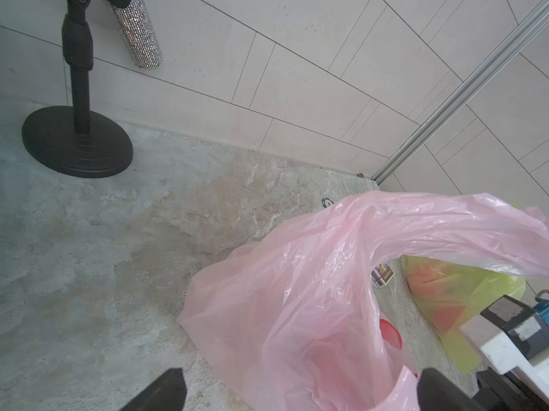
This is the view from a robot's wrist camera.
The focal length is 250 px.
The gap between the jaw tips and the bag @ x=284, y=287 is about 9.0 centimetres.
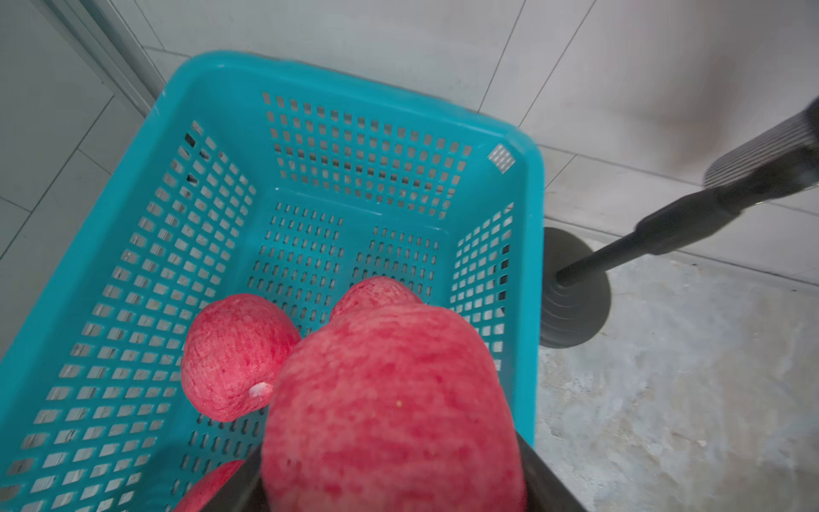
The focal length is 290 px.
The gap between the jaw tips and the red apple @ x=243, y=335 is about 13.0 centimetres.
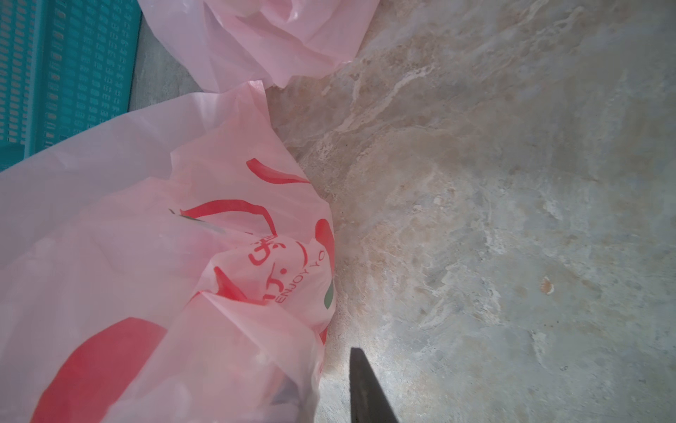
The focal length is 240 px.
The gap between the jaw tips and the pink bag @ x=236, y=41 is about 20.6 centimetres.
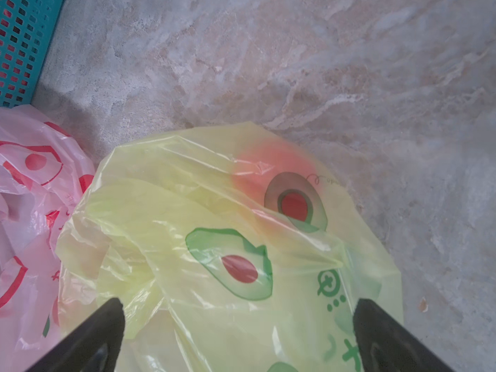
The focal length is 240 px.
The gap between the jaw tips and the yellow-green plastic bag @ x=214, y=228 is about 5.8 centimetres.
